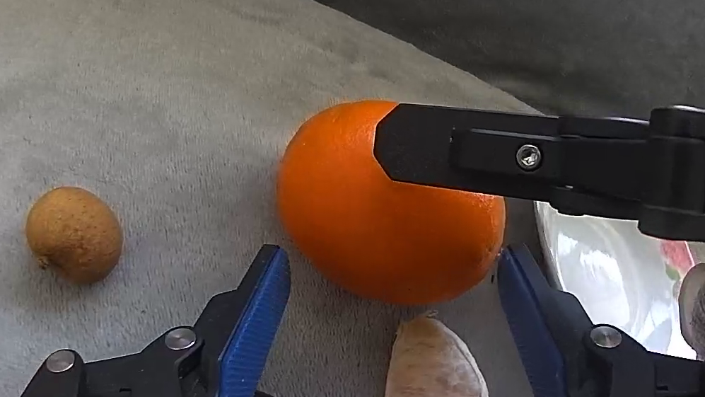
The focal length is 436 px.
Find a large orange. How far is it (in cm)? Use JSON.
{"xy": [377, 208], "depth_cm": 11.3}
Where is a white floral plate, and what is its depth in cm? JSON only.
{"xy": [603, 278], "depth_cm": 23.0}
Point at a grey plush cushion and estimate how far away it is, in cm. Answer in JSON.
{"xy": [52, 67], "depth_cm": 12.4}
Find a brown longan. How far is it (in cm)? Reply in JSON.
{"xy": [74, 234], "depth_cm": 8.8}
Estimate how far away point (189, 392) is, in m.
0.061
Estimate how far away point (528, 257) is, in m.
0.104
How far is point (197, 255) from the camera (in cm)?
12.6
